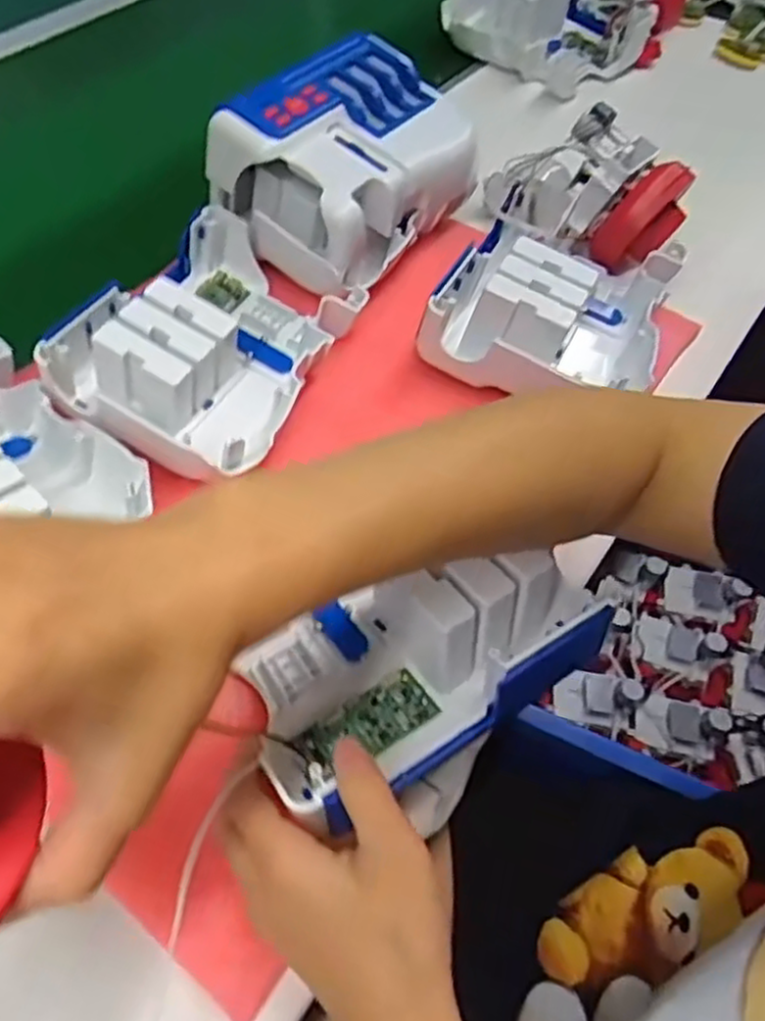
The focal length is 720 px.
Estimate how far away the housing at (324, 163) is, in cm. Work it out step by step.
Opposite edges: (255, 255), (436, 88)
Real size ≈ 18.5 cm
Apparent size = √((436 − 255)² + (255 − 88)²) = 246 px
Depth = focal length × real size ÷ apparent size = 720 × 18.5 ÷ 246 = 54.1 cm
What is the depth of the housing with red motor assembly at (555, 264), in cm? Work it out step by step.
Opposite edges: (600, 102), (600, 386)
Real size ≈ 19.9 cm
Apparent size = 386 − 102 = 284 px
Depth = focal length × real size ÷ apparent size = 720 × 19.9 ÷ 284 = 50.5 cm
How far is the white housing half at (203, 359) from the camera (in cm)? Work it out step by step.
Opposite edges: (44, 389), (246, 226)
Real size ≈ 16.8 cm
Apparent size = √((246 − 44)² + (389 − 226)²) = 260 px
Depth = focal length × real size ÷ apparent size = 720 × 16.8 ÷ 260 = 46.5 cm
